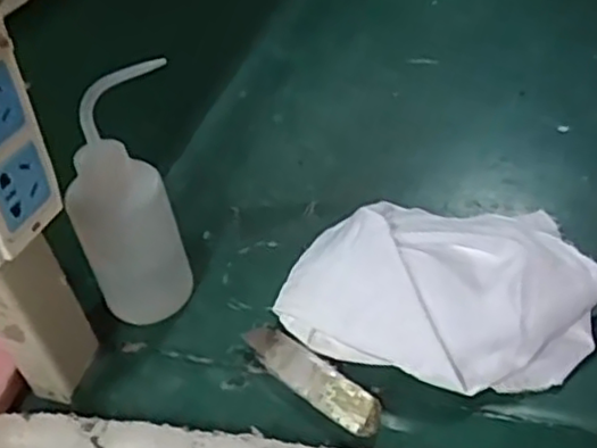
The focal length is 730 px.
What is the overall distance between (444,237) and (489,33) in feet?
1.211

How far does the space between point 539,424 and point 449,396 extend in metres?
0.056

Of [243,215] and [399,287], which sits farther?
[243,215]

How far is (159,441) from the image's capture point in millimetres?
426

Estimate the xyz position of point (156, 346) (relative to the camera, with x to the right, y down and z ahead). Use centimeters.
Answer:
(-9.6, 8.3, 52.1)

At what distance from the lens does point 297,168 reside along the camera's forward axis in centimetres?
63.5

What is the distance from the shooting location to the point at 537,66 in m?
0.723

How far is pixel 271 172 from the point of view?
25.06 inches

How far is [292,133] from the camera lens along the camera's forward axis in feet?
2.232

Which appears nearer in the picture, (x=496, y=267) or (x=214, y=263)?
(x=496, y=267)

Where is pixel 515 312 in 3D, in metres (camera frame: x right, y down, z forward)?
(0.138, 0.056, 0.454)

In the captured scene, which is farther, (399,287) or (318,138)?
(318,138)

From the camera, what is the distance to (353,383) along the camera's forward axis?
465 mm

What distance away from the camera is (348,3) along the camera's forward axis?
2.691ft

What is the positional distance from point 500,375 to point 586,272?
0.297 feet

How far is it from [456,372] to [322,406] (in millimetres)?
86

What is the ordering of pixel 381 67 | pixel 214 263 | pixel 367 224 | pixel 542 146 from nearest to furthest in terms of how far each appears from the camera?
pixel 367 224, pixel 214 263, pixel 542 146, pixel 381 67

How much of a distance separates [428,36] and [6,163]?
534 mm

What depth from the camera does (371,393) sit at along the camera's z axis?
1.522 feet

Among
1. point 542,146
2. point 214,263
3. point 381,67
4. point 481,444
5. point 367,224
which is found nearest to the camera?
point 481,444

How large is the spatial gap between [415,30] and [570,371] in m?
0.456

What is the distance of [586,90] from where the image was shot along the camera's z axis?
680 mm

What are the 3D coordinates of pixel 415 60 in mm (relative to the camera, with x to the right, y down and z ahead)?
(122, -170, 743)
